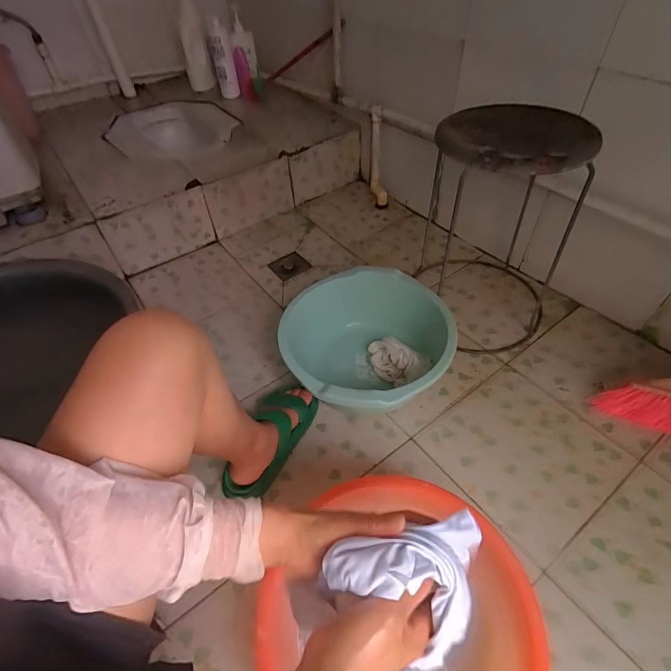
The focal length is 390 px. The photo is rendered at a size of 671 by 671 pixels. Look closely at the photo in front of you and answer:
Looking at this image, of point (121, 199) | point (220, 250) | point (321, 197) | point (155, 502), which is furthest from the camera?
point (321, 197)

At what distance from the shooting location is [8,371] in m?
0.835

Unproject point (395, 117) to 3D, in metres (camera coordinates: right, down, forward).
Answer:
(0.183, -0.660, 1.198)

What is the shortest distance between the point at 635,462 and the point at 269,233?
3.720 ft

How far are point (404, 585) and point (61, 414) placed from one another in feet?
1.065

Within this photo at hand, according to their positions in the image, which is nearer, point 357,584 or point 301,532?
point 357,584

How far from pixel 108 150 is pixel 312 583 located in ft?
5.183

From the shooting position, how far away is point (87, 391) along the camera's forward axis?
1.204 feet

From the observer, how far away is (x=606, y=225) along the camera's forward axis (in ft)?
2.712

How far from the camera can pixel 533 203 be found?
98.0cm

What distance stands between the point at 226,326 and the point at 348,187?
28.93 inches

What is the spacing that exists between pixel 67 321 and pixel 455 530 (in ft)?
3.032

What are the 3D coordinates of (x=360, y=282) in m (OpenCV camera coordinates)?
(0.059, -0.127, 0.937)

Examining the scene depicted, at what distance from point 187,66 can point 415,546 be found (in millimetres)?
1893

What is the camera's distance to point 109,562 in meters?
0.322

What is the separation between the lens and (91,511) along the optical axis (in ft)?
1.058

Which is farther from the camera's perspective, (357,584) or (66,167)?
(66,167)

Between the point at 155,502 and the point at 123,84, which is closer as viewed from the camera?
the point at 155,502

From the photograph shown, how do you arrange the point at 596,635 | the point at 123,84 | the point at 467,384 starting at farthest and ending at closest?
the point at 123,84
the point at 467,384
the point at 596,635

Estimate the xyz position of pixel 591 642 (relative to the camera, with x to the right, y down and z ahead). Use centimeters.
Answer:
(37.5, 45.0, 57.9)

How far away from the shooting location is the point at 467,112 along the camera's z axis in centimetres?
81.0

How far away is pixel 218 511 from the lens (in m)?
0.360

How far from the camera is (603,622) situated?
592 millimetres
